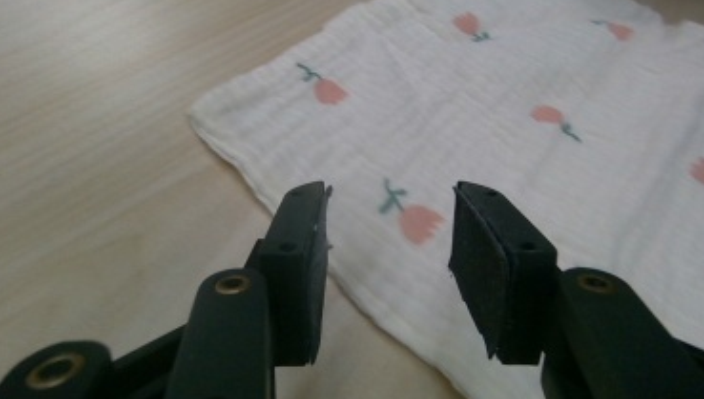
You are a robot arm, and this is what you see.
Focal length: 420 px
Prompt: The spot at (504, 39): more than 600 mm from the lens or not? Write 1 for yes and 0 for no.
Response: 0

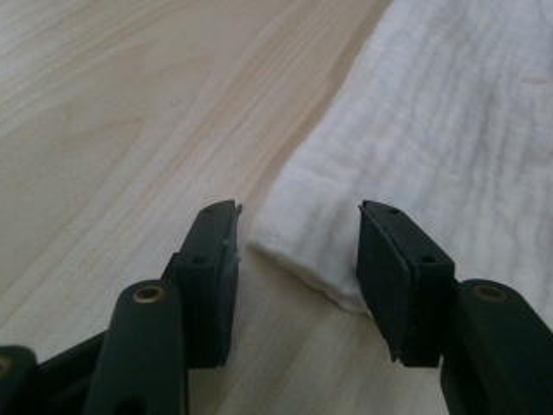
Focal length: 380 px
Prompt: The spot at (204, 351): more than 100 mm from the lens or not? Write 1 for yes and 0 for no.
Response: 0

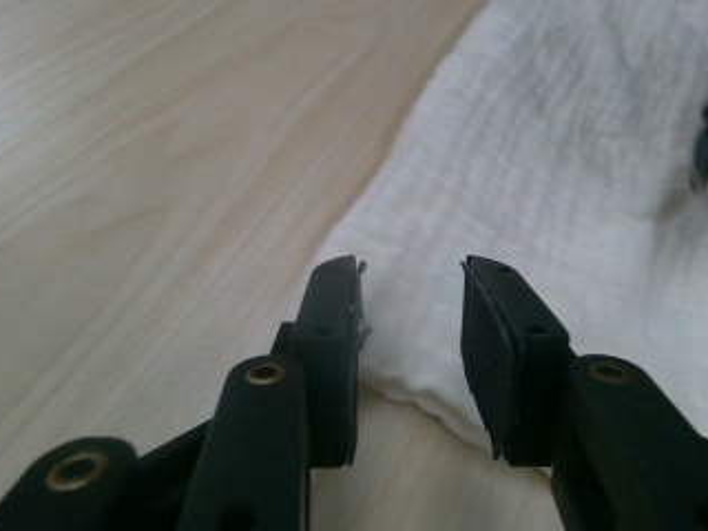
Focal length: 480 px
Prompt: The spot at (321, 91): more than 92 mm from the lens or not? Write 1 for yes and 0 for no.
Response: 1

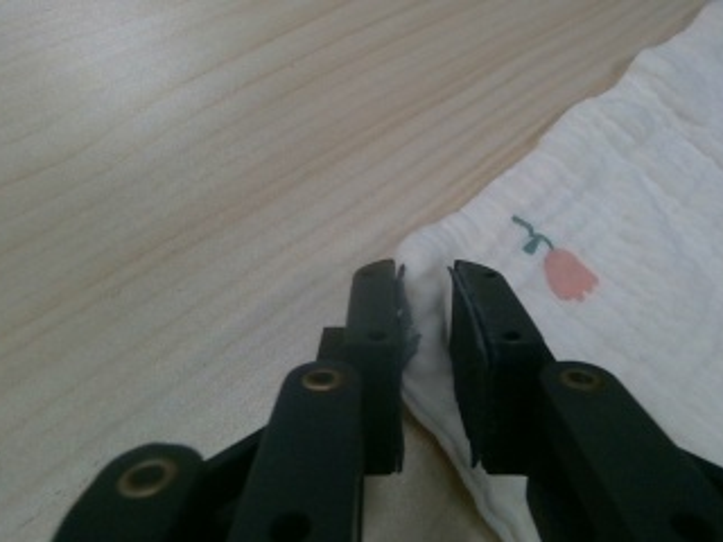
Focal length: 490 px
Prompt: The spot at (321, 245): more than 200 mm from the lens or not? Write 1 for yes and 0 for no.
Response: 0

